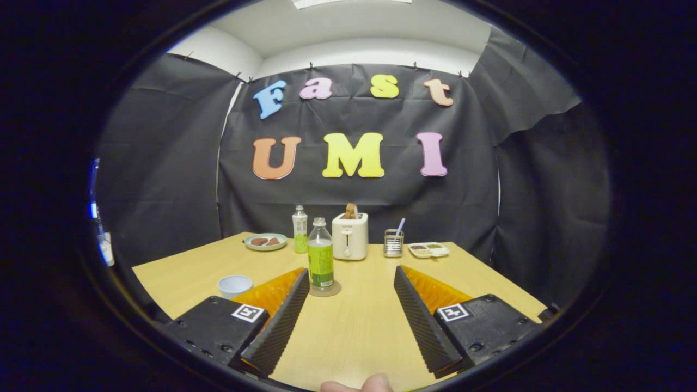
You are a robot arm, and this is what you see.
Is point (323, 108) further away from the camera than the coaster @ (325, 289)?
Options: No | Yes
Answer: Yes
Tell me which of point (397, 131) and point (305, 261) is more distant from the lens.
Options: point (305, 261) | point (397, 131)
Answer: point (397, 131)
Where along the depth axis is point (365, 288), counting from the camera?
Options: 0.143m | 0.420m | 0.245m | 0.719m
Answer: 0.420m
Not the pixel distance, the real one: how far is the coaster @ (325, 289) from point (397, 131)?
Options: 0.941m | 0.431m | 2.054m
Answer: 0.941m
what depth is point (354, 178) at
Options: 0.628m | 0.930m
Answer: 0.930m
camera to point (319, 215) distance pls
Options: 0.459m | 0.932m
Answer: 0.932m
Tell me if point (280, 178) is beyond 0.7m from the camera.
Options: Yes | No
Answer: Yes
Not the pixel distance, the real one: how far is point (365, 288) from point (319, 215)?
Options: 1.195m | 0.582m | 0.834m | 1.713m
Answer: 0.582m
